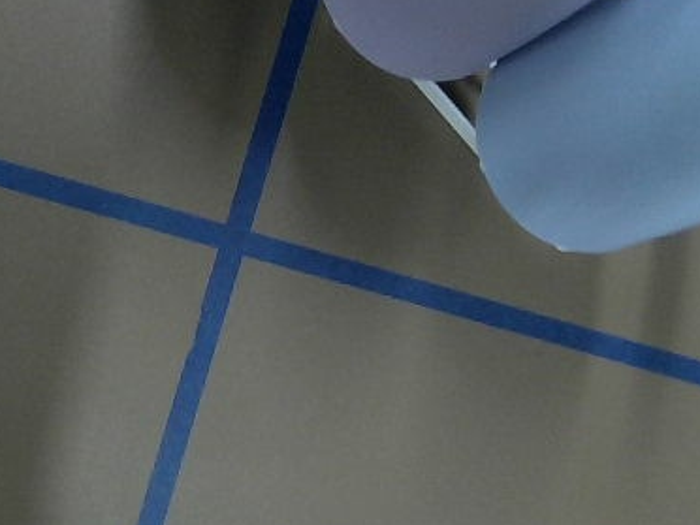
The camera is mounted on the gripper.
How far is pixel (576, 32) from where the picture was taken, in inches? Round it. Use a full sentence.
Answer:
The range from the camera to pixel (576, 32) is 10 inches.
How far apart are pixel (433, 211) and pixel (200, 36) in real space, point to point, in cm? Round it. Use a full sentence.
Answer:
Going straight from pixel (433, 211) to pixel (200, 36) covers 12 centimetres.
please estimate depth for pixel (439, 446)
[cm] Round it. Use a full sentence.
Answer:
The depth of pixel (439, 446) is 35 centimetres.
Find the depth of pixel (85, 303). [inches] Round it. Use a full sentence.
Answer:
Pixel (85, 303) appears at a camera distance of 13 inches.
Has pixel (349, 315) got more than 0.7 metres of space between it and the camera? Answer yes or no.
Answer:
No.
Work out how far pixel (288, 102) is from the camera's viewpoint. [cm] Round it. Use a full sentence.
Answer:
Relative to the camera, pixel (288, 102) sits at a depth of 34 centimetres.
